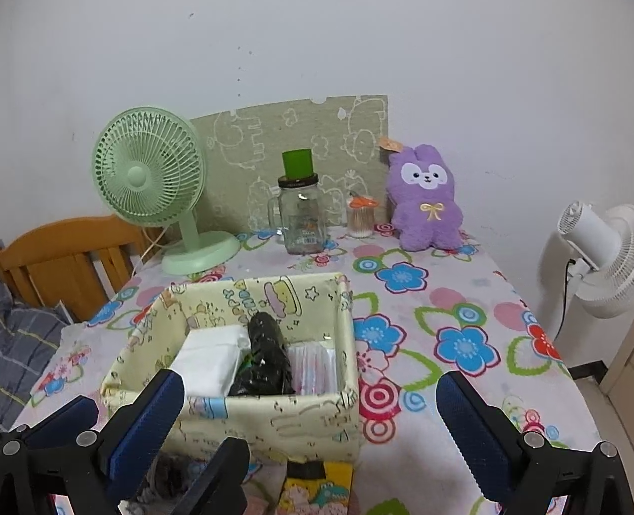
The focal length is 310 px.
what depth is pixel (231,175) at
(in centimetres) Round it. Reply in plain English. The camera is 66 cm from pixel (231,175).
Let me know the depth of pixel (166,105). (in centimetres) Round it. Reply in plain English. Its depth is about 58 cm.
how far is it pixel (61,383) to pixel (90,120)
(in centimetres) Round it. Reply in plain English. Straight line: 65 cm.
